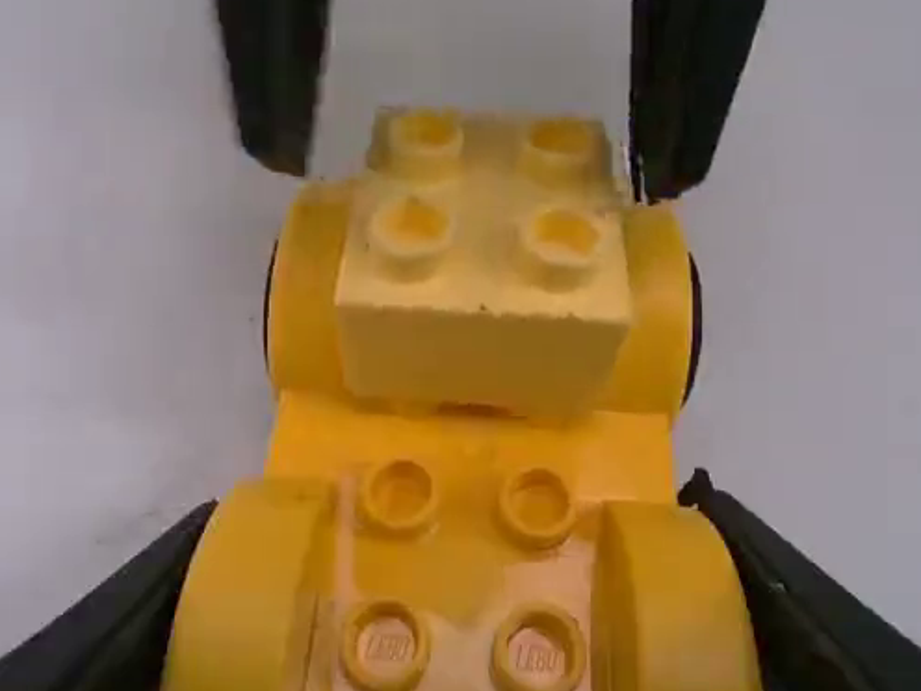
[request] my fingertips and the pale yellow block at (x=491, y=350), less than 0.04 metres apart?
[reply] Yes.
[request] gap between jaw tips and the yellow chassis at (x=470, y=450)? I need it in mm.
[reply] 13 millimetres.
